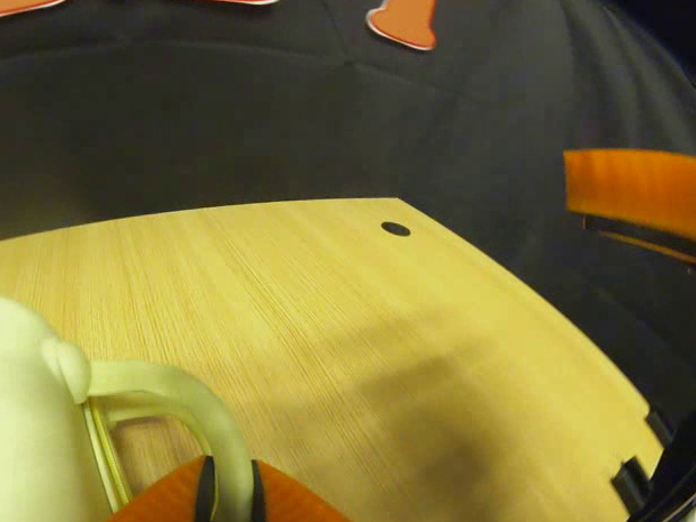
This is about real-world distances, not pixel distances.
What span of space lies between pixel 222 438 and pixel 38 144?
0.46 metres

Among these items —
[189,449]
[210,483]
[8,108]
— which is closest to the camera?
[210,483]

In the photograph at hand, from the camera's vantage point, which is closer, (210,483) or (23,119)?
(210,483)

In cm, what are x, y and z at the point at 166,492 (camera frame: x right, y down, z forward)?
(-5.6, 8.9, 8.7)

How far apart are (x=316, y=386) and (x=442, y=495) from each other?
14.7 cm

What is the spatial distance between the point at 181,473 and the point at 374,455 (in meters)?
0.17

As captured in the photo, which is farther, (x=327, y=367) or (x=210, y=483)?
(x=327, y=367)

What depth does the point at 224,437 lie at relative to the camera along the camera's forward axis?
4.89 inches

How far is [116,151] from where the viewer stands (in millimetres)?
393

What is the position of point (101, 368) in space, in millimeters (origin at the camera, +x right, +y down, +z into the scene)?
(-120, 59, 142)

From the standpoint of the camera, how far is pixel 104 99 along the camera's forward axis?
13.43 inches

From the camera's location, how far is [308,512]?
3.56 inches

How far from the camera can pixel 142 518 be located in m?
0.07

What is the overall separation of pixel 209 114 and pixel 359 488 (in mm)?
481

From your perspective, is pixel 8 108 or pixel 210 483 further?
pixel 8 108

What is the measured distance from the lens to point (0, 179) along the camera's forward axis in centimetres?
30.2

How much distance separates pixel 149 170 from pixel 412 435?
1.555 feet

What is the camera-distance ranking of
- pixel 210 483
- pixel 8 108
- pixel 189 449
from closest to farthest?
1. pixel 210 483
2. pixel 189 449
3. pixel 8 108

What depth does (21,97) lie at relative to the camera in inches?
10.43

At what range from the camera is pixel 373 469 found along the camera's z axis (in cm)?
22.5

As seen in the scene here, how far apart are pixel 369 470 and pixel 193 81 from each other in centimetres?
48.9

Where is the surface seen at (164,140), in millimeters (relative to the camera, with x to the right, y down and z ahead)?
(-223, -190, 414)

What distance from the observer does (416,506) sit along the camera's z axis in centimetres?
20.4
